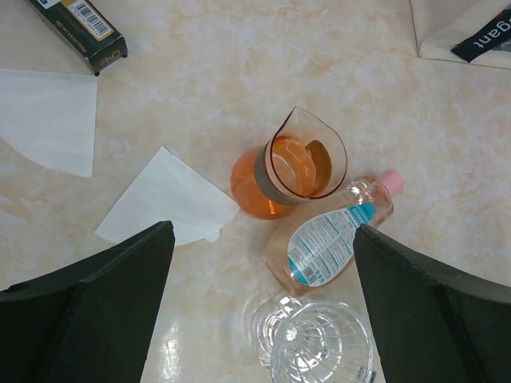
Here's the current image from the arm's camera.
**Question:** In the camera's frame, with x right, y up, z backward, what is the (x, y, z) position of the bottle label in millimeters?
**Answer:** [66, -59, -338]

